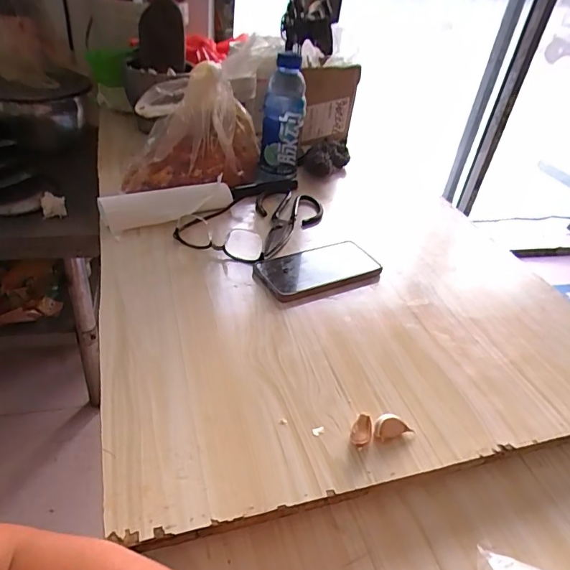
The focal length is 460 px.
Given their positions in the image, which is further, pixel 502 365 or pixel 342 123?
pixel 342 123

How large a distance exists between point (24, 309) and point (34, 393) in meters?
0.361

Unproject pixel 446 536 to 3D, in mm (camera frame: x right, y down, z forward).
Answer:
(132, 206, 372)

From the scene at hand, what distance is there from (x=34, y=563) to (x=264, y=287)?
35.6cm

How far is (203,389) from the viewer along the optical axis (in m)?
0.424

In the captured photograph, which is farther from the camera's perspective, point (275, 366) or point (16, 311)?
point (16, 311)

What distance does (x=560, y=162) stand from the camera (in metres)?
2.041

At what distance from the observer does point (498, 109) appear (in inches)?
66.71

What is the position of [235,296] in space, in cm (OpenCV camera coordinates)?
(-5.9, 1.3, 54.2)

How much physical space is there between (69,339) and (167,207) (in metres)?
0.603

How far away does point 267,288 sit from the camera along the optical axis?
0.555 metres

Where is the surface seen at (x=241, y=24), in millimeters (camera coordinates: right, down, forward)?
(-155, -931, 1624)

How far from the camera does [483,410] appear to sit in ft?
1.450

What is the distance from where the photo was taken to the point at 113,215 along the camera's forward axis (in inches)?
24.08

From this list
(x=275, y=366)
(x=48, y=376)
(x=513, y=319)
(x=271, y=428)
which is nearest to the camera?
(x=271, y=428)

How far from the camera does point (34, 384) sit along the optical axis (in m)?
1.257

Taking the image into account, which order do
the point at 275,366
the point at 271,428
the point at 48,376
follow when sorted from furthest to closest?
the point at 48,376
the point at 275,366
the point at 271,428

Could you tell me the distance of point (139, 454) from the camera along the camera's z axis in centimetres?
36.6

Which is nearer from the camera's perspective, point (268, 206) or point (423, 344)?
point (423, 344)

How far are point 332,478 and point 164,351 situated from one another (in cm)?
20.5

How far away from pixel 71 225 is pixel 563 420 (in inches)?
31.97

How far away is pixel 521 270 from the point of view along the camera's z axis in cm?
212.4

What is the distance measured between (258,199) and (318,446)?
17.06 inches
